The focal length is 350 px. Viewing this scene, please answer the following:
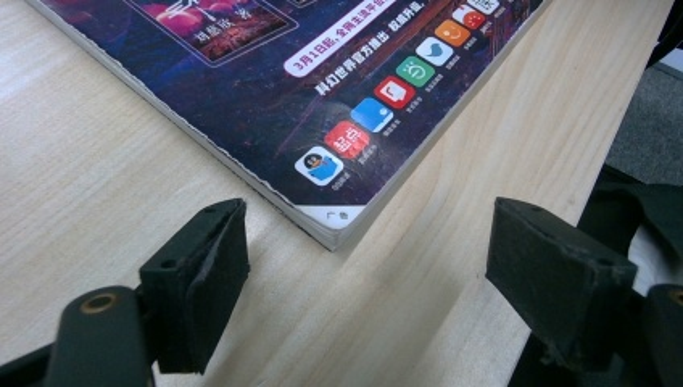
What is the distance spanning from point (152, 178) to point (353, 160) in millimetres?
68

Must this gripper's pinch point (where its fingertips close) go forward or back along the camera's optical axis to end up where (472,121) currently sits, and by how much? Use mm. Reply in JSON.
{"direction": "forward", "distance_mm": 27}

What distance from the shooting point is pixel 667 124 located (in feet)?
2.937

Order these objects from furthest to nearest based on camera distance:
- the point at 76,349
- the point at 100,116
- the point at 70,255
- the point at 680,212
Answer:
the point at 680,212 > the point at 100,116 > the point at 70,255 > the point at 76,349

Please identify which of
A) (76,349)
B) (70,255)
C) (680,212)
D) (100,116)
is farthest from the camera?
(680,212)

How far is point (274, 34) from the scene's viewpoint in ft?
0.457

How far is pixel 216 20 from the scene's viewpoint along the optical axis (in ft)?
0.457

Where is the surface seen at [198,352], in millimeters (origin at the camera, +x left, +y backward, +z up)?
(27, -65, -30)

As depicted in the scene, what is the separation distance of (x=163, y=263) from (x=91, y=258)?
0.061 metres

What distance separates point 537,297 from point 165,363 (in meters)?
0.076

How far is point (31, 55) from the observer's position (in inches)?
5.22

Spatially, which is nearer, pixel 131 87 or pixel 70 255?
pixel 70 255

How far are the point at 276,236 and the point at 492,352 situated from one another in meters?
0.075

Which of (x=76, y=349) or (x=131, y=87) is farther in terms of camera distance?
(x=131, y=87)

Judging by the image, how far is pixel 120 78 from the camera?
0.434 ft

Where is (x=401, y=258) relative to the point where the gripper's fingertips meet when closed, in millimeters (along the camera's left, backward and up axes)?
(-10, -1, -14)

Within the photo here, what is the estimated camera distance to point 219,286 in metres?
0.074

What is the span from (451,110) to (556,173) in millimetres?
47

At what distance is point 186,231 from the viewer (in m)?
0.074

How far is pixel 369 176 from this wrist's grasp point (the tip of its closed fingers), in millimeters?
13

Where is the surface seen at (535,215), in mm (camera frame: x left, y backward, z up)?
(-45, -81, -5)

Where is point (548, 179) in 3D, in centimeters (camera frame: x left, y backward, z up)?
(-7.9, -13.3, 0.5)

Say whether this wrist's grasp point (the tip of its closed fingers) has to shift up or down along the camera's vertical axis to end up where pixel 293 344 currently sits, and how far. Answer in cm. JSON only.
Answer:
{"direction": "down", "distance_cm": 3.6}

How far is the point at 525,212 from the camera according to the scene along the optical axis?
82mm

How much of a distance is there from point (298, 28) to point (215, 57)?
0.036 m

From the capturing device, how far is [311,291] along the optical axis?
0.352ft

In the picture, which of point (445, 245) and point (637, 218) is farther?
point (637, 218)
